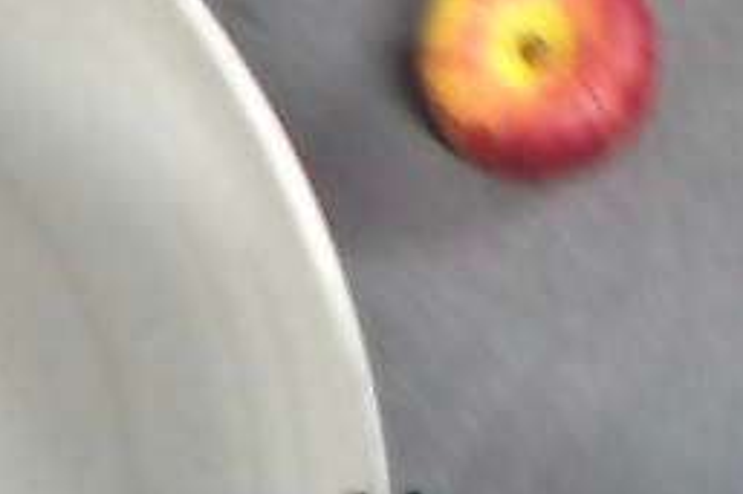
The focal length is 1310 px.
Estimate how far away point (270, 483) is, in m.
0.15
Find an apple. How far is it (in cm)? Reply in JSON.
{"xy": [539, 33], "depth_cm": 41.3}
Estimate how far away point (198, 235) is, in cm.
15.0
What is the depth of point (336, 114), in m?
0.44
